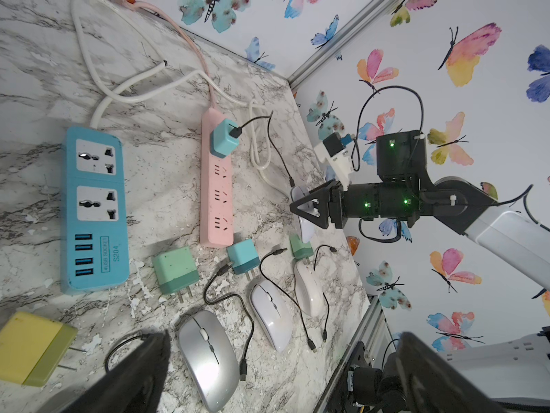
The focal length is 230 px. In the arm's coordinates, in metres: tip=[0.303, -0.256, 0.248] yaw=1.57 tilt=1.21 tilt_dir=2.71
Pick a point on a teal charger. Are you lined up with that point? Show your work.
Teal charger: pixel (225, 143)
Going straight down, the gripper lands at: (105, 352)
Error right in the picture ~ 0.053 m
Error up in the picture ~ 0.258 m
Picture right, in the arm's axes = (cos(yaw), sin(yaw)) = (cos(1.57), sin(1.57)) = (0.001, 1.000)
Picture up, in the arm's axes = (-sin(yaw), cos(yaw)) = (-1.000, 0.001)
Move = error right * picture right + error up * picture up = 0.053 * (0.001, 1.000) + 0.258 * (-1.000, 0.001) = (-0.258, 0.053) m
New position = tip + move = (0.303, -0.256) + (-0.258, 0.053) = (0.045, -0.203) m
Length of the move = sqrt((-0.258)**2 + 0.053**2) = 0.263 m
Lined up (within 0.02 m)? 0.263 >= 0.02, so no
